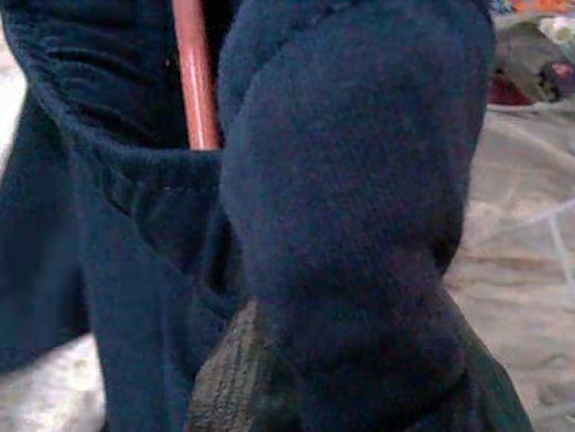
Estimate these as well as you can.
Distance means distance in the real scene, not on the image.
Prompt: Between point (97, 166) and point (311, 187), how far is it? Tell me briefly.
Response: Estimated: 7.2 cm.

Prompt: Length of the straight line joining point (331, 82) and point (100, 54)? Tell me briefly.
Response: approx 11.6 cm

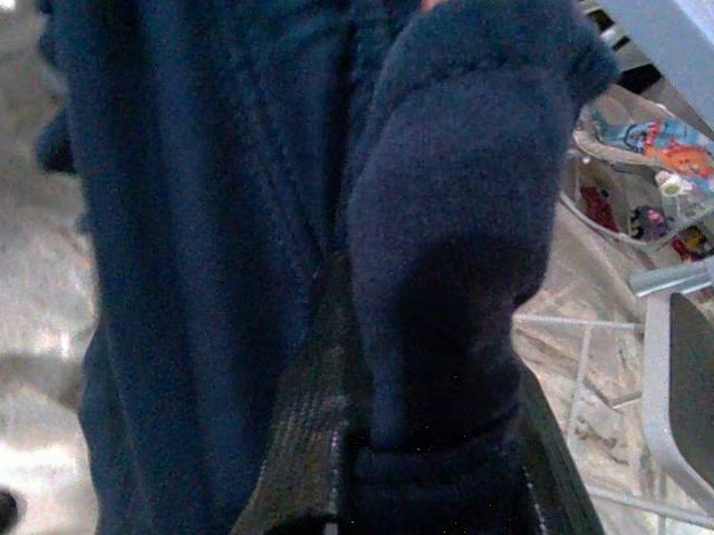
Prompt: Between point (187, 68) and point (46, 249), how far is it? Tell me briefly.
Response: Estimated: 79.1 cm.

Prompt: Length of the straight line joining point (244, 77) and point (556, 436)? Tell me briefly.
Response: approx 8.6 cm

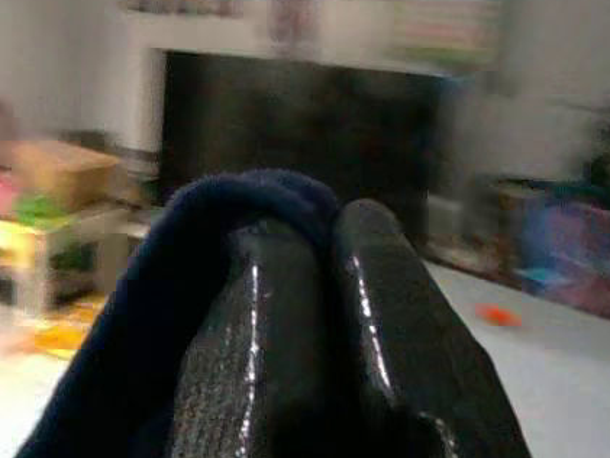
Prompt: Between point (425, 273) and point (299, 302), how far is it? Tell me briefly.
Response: Estimated: 1.9 cm.

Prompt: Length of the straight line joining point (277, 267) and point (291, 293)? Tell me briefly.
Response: approx 0.6 cm

